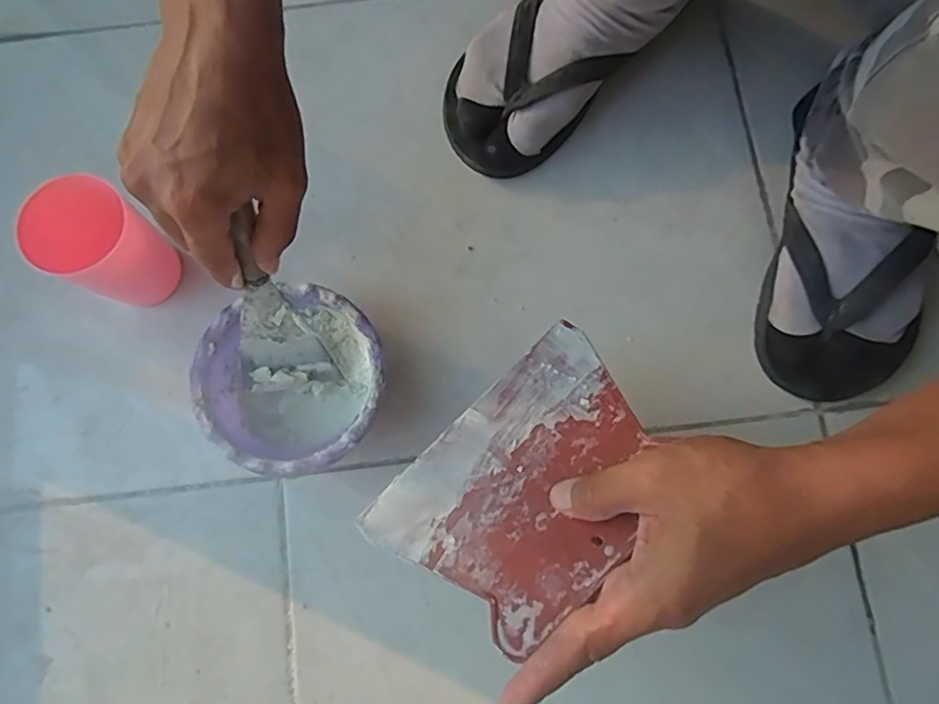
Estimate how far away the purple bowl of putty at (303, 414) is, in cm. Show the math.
Edges: (189, 383), (384, 383)
Real span: about 13.9 cm
Apparent span = 384 - 189 = 195 px
Focal length: about 590 px
Distance = focal length * real span / apparent span = 590 * 13.9 / 195 = 42.1 cm
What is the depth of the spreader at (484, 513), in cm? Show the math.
Edges: (373, 544), (584, 333)
Real span: about 16.1 cm
Apparent span = sqrt((584 - 373)^2 + (544 - 333)^2) = 298 px
Distance = focal length * real span / apparent span = 590 * 16.1 / 298 = 31.9 cm
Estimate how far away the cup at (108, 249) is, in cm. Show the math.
Edges: (19, 210), (182, 274)
Real span: about 12.6 cm
Apparent span = sqrt((182 - 19)^2 + (274 - 210)^2) = 175 px
Distance = focal length * real span / apparent span = 590 * 12.6 / 175 = 42.5 cm
